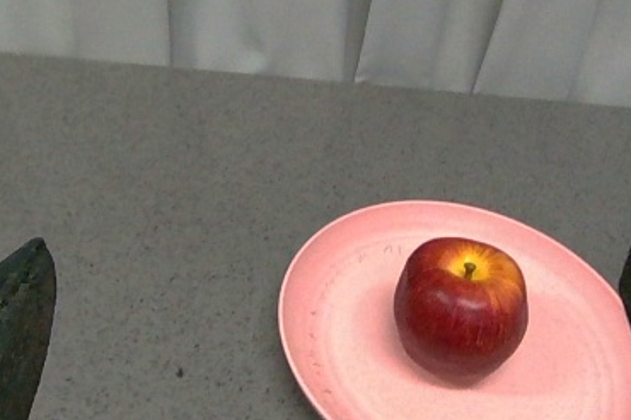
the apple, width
0.073 m

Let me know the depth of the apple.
0.374 m

